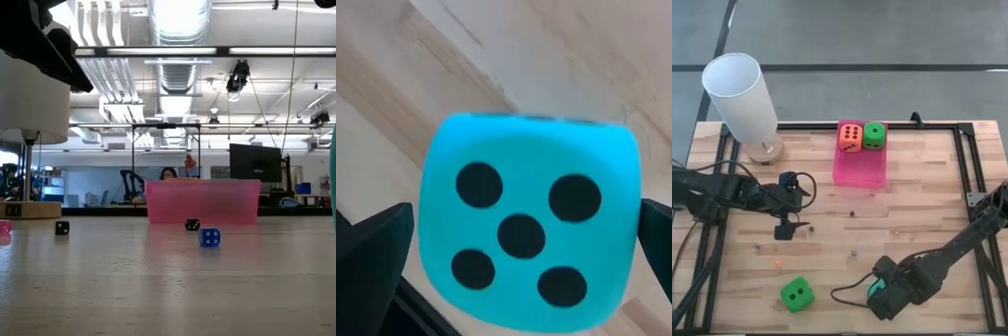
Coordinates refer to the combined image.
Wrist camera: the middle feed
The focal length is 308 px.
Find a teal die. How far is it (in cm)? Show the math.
Location: (527, 219)
Edges: (419, 214), (636, 231)
Size in the image = √((636 - 419)² + (231 - 214)²) = 218 px
True size ≈ 7.6 cm
Depth = focal length × true size / size in the image = 308 × 7.6 / 218 = 10.7 cm
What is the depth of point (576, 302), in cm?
10.8
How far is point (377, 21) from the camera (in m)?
0.19
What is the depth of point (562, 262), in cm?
10.7
